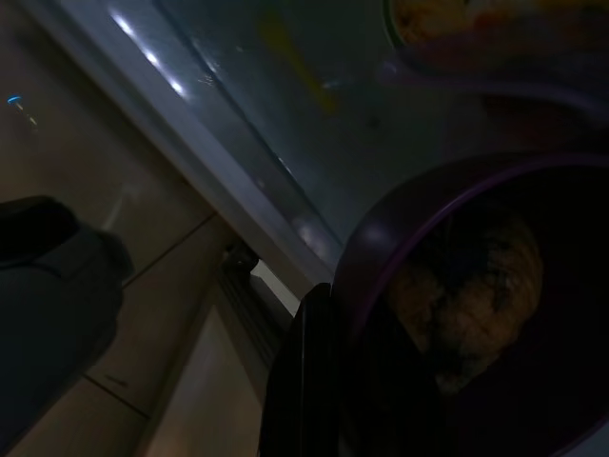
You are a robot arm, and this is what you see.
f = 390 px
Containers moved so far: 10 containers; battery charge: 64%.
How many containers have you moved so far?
You have moved 10 containers so far.
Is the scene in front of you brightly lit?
No, it's quite dark.
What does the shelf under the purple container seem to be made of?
It seems to be made of clear glass or clear plastic, with a pale trim along its edge.
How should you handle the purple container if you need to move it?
Grip it firmly by its wall and keep it level so that the lumpy contents don't fall out.
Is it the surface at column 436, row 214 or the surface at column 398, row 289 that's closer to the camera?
The surface at column 436, row 214.
